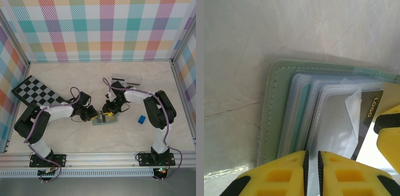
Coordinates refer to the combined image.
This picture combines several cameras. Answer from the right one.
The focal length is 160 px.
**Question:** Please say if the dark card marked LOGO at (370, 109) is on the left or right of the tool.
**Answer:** right

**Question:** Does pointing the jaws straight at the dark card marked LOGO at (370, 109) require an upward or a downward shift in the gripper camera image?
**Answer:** up

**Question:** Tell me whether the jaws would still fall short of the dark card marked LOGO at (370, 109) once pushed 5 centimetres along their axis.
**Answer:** nope

